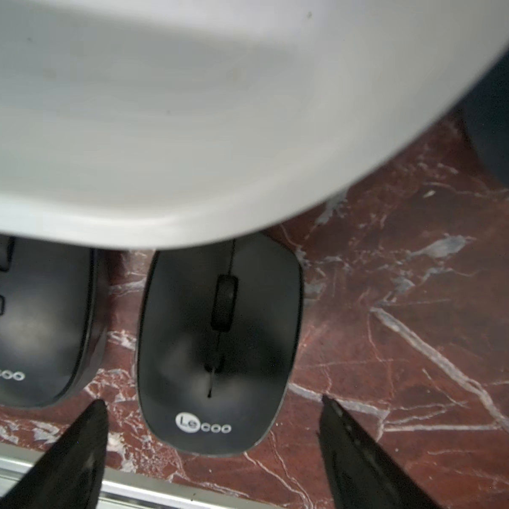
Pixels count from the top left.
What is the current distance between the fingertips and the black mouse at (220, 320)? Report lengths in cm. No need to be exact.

About 3 cm.

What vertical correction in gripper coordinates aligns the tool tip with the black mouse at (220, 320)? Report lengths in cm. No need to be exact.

Up by 3 cm.

